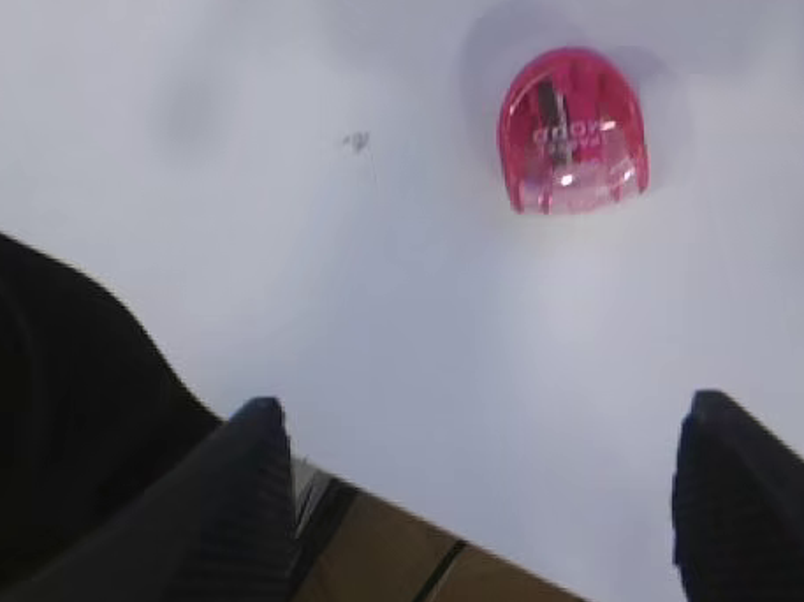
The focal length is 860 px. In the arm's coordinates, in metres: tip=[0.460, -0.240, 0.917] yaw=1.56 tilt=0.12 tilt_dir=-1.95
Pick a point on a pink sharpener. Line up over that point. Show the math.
Pink sharpener: at (570, 132)
Spot straight below the gripper: (516, 184)
Gap right in the picture: about 0.013 m
Gap up in the picture: about 0.013 m
Picture right, in the arm's axes = (cos(yaw), sin(yaw)) = (cos(1.56), sin(1.56)) = (0.011, 1.000)
Picture up, in the arm's axes = (-sin(yaw), cos(yaw)) = (-1.000, 0.011)
Move = gap right * picture right + gap up * picture up = 0.013 * (0.011, 1.000) + 0.013 * (-1.000, 0.011) = (-0.013, 0.013) m
New position = tip + move = (0.460, -0.240) + (-0.013, 0.013) = (0.447, -0.227) m
Distance to move = sqrt((-0.013)^2 + 0.013^2) = 0.018 m
Lined up before the move (within 0.02 m)? 0.018 < 0.02, so yes
